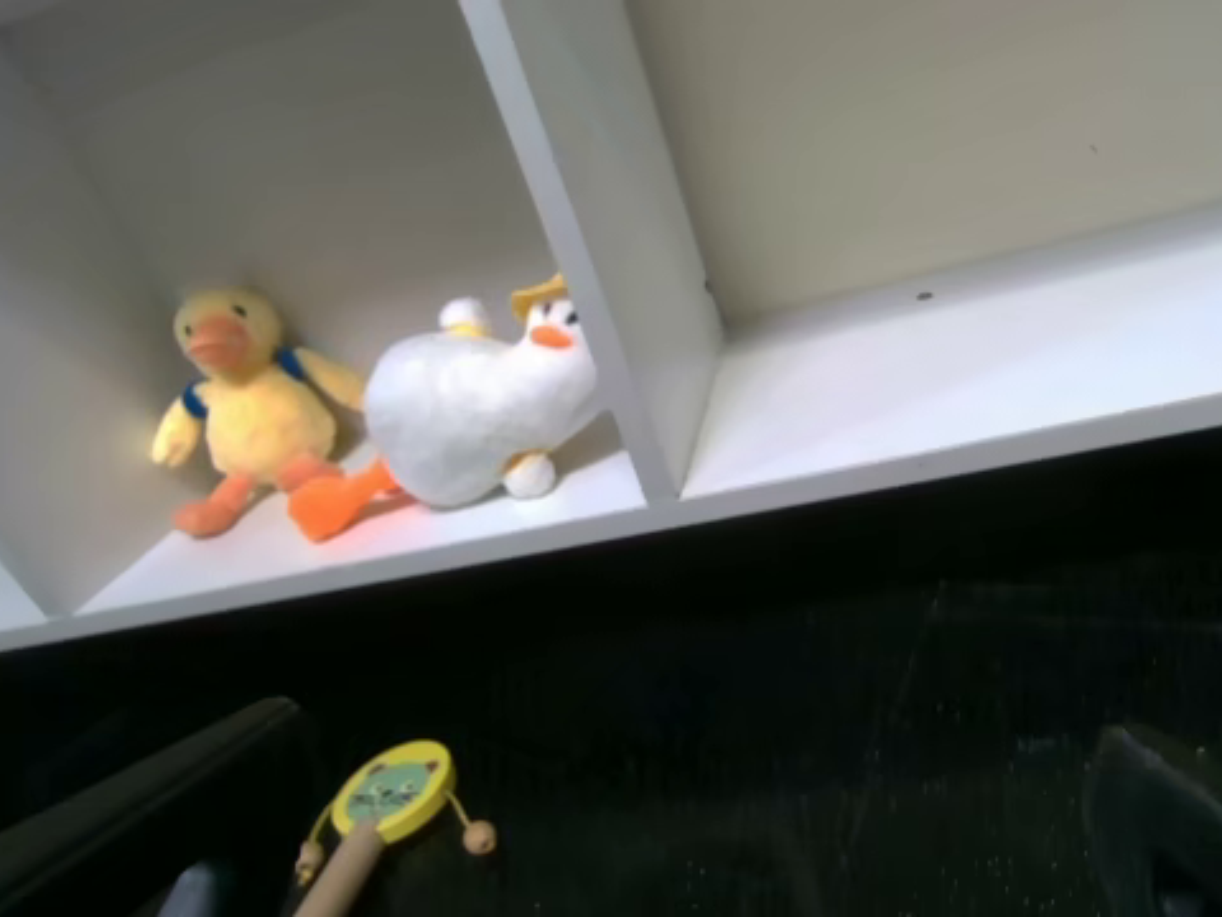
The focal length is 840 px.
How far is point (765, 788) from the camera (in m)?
0.299
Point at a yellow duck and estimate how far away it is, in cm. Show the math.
Position in the image: (271, 424)
Opposite edges: (239, 515), (277, 313)
Size in pixels = sqrt((277 - 239)^2 + (515 - 313)^2) = 206 px
Actual size: about 11.4 cm
Distance from the camera = focal length * actual size / size in pixels = 840 * 11.4 / 206 = 46.5 cm
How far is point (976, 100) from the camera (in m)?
0.426
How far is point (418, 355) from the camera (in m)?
0.352
